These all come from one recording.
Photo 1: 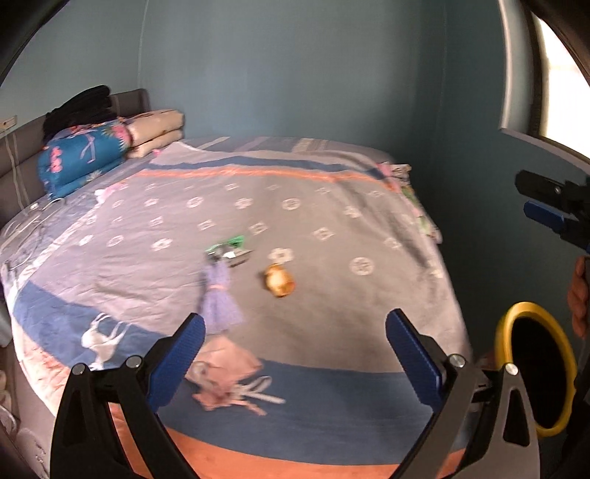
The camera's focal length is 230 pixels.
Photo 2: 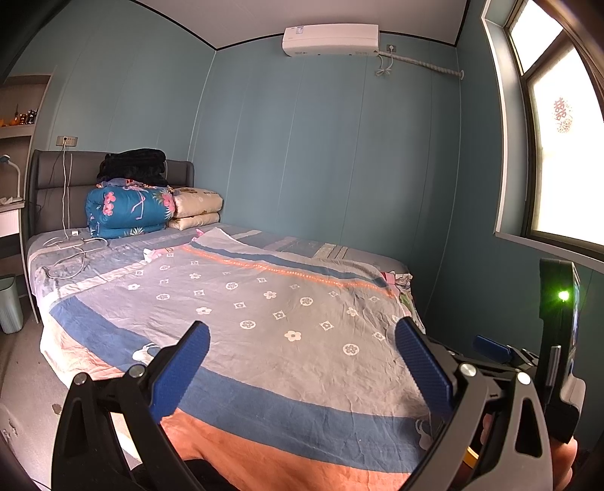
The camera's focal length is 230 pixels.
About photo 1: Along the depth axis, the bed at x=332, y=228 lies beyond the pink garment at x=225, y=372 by 30.1 cm.
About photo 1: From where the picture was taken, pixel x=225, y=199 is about 61.6 cm away.
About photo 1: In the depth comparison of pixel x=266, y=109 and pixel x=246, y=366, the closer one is pixel x=246, y=366.
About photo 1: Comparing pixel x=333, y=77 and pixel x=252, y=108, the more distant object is pixel x=252, y=108.
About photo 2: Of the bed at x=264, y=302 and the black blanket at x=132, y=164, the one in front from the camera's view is the bed.
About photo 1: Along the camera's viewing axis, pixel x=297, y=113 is 147.0 cm out.
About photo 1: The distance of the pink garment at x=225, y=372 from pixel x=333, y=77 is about 173.4 cm.
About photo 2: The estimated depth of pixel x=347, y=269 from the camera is 108.3 cm.
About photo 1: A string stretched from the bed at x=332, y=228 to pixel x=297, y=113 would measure 135.9 cm.
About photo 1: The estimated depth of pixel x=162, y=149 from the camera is 92.6 cm.
